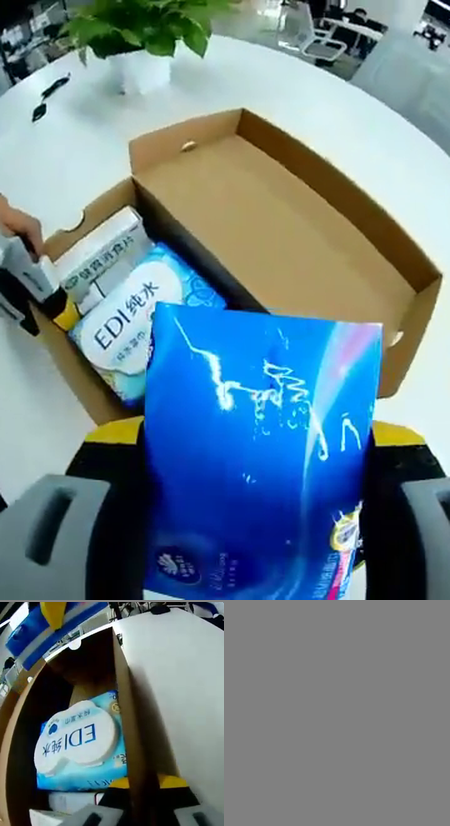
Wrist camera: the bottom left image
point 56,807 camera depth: 12.3 centimetres.
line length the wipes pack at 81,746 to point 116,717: 4.4 centimetres.
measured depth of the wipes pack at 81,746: 11.3 centimetres.
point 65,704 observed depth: 26.0 centimetres.
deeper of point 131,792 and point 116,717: Point 116,717.
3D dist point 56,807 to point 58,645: 453.3 centimetres.
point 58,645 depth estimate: 359.7 centimetres.
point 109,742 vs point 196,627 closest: Point 109,742.
